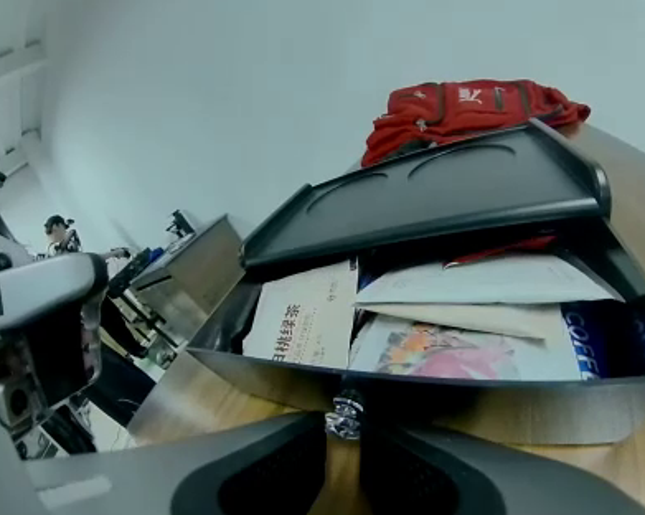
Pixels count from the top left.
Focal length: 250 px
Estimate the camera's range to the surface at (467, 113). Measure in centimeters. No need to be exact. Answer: Roughly 43 cm
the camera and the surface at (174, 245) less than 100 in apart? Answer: Yep
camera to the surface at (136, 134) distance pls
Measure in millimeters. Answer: Roughly 1309 mm
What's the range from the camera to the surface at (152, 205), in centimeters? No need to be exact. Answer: Roughly 170 cm
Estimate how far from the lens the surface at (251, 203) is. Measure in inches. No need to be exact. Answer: Roughly 52 in
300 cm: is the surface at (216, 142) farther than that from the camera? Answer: Nope
